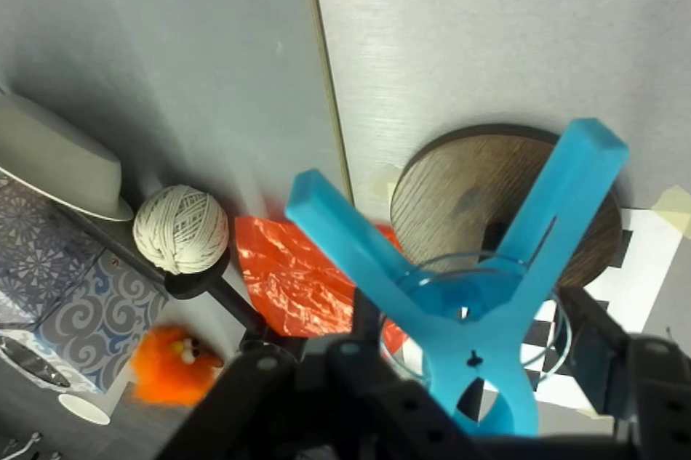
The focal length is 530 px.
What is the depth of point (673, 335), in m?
0.44
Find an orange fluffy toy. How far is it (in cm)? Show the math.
Pixel: (174, 364)
Edges: (154, 402), (192, 336)
Size in the image = sqrt((192 - 154)^2 + (402 - 336)^2) = 76 px
Real size ≈ 9.7 cm
Depth = focal length * real size / size in the image = 530 * 9.7 / 76 = 67.6 cm
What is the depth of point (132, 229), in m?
0.49
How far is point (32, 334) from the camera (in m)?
0.51
